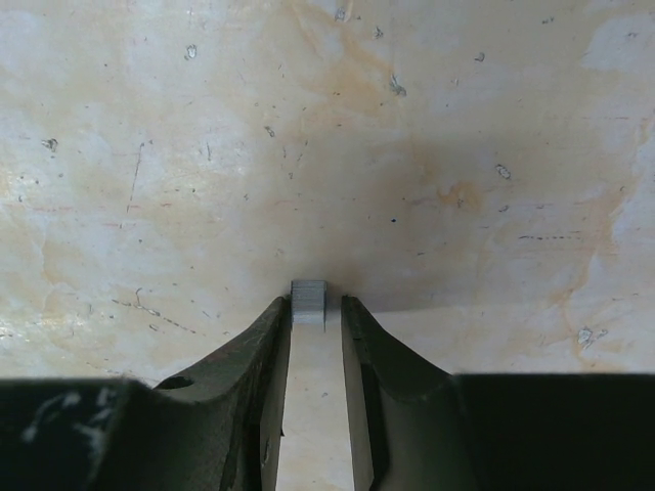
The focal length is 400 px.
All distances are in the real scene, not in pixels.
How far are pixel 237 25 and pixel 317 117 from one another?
0.031 metres

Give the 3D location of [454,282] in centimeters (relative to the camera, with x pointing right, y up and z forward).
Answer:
(4.6, -1.2, 14.6)

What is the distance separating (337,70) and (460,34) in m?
0.033

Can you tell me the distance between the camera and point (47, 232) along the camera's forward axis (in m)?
0.133

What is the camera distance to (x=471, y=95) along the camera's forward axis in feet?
0.364

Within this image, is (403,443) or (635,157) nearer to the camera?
(403,443)

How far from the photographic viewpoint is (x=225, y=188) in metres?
0.125

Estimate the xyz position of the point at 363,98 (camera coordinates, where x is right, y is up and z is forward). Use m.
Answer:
(0.010, 0.042, 0.111)

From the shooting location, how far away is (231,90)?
0.110 m

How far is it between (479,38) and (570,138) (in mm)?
42

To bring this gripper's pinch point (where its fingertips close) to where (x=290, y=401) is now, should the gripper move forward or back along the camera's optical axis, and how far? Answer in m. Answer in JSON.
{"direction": "forward", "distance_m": 0.032}

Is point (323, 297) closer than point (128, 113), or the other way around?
point (128, 113)

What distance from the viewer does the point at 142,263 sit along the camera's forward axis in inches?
5.51

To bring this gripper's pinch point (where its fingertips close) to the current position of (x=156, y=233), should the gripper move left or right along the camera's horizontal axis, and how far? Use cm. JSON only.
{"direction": "left", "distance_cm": 5.4}

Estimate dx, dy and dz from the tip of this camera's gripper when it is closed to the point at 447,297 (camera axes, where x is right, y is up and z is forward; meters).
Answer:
(0.048, 0.002, 0.000)

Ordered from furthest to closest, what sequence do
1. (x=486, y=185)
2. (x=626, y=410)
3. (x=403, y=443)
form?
(x=486, y=185)
(x=403, y=443)
(x=626, y=410)

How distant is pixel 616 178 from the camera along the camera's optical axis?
0.124 m

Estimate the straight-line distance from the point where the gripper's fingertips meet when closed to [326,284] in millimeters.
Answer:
9

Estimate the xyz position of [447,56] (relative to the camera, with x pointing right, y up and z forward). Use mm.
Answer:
(32, 51, 106)

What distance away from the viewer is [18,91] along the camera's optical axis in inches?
4.30

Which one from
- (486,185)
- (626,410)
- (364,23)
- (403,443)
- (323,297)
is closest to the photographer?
(626,410)

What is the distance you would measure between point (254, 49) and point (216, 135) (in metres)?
0.026

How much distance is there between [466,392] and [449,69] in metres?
0.097

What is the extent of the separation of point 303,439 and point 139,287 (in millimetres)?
110

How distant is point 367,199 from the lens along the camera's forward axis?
12.8 centimetres

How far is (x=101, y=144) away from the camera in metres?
0.117

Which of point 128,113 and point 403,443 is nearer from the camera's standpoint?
point 403,443
